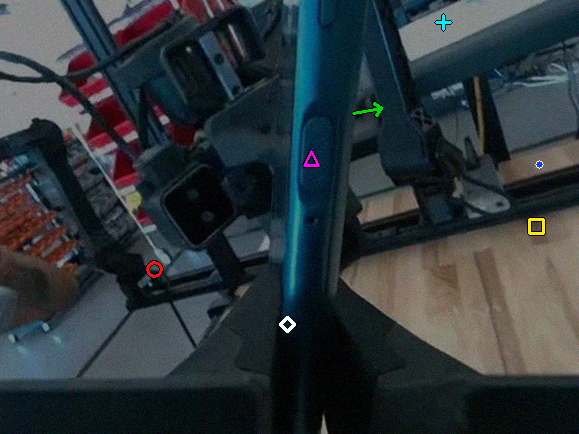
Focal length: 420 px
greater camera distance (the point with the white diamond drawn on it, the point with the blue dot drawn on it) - The point with the blue dot drawn on it.
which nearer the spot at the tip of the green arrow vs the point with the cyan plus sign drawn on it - The spot at the tip of the green arrow.
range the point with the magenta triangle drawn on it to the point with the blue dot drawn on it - 730 mm.
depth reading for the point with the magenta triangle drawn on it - 66 mm.
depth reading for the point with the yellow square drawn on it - 563 mm.
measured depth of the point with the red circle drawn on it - 853 mm.
